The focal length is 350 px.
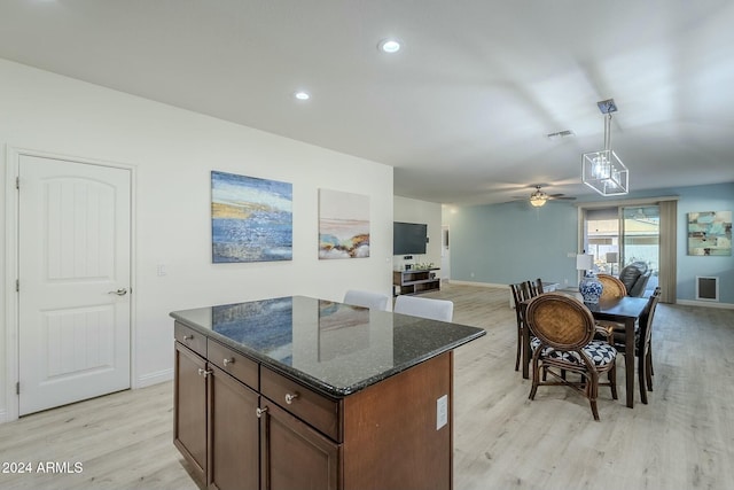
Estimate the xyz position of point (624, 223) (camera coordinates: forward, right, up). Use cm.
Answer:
(816, 607, 51)

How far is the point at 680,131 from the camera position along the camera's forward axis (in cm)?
376

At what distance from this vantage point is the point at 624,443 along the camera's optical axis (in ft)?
7.39

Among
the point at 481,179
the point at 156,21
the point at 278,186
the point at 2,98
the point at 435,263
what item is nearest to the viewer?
the point at 156,21

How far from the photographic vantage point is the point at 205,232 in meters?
3.46

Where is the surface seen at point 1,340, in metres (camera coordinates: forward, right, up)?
(2.47, -2.60, -0.68)

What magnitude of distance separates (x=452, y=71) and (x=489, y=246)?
8517 mm

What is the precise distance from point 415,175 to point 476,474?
4976 millimetres

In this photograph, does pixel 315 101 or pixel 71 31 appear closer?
pixel 71 31

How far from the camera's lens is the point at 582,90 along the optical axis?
2805 mm

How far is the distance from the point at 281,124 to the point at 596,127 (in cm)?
337

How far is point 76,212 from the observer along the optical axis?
2.75 metres

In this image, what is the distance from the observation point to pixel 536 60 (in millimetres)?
2369

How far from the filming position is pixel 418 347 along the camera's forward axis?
1.37 metres

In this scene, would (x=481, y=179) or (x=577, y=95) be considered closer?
(x=577, y=95)

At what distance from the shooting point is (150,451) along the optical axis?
85.0 inches

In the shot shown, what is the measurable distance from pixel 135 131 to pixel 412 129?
8.73ft

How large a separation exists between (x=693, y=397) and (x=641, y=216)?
6.51 m

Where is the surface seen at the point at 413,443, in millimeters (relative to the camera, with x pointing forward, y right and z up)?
(1311, 176, -751)

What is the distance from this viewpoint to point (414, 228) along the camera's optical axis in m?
8.40

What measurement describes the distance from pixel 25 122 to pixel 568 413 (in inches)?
181

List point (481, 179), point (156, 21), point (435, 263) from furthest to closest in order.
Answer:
point (435, 263)
point (481, 179)
point (156, 21)

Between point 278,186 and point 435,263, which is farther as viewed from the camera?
point 435,263
